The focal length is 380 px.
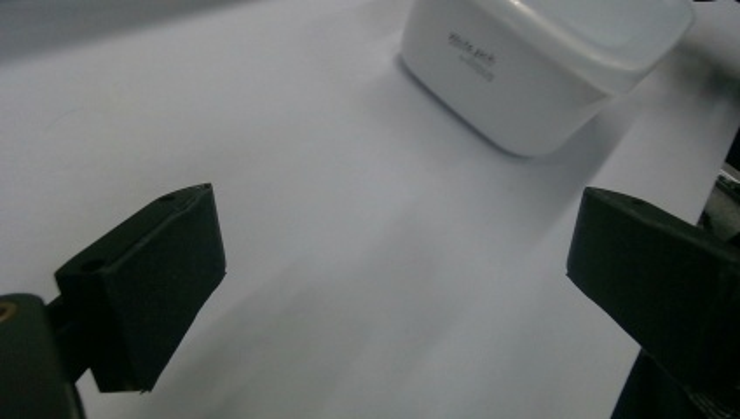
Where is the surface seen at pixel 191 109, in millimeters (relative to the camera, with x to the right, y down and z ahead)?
(-76, -43, 161)

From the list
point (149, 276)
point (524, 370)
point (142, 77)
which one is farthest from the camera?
point (142, 77)

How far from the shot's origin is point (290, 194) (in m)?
0.151

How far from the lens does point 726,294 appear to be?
0.197 feet

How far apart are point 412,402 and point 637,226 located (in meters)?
0.084

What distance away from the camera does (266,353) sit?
0.118m

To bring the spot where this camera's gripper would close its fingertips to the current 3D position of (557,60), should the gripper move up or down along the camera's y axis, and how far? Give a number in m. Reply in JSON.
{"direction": "up", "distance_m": 0.063}

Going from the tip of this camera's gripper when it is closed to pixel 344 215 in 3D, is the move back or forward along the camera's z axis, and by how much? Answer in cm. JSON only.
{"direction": "forward", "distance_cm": 3.9}

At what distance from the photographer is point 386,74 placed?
0.206 metres

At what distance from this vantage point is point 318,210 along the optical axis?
150 mm

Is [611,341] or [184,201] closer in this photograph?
[184,201]

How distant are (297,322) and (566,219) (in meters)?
0.136

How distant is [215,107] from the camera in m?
0.165

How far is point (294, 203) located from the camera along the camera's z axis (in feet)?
0.488

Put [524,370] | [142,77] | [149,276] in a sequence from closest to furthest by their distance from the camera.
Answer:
1. [149,276]
2. [524,370]
3. [142,77]

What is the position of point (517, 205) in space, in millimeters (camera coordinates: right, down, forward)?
(71, -2, 179)

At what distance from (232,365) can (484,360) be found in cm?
8.5

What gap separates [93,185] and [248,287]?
0.066 meters

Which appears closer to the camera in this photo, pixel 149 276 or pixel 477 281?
pixel 149 276

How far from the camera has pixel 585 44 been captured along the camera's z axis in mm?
137

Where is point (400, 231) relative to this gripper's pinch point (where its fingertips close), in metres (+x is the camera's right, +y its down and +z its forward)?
(0.003, 0.003, 0.043)

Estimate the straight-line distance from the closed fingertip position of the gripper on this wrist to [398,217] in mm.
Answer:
46

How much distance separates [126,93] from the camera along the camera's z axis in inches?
6.16

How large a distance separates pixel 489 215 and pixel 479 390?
75mm

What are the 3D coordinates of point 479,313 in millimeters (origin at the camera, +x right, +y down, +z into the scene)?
(42, 40, 144)

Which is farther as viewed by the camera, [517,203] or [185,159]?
[517,203]
